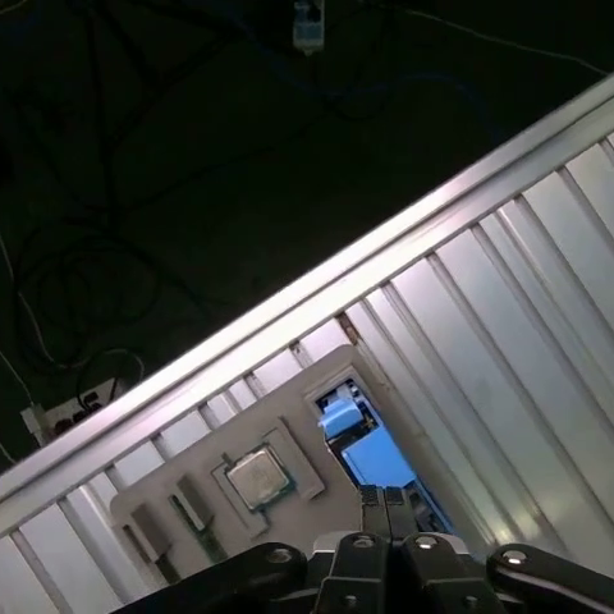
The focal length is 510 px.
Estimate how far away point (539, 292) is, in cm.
37.5
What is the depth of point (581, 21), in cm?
123.6
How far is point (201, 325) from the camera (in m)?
1.180
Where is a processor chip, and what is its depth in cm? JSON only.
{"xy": [257, 476], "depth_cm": 34.3}
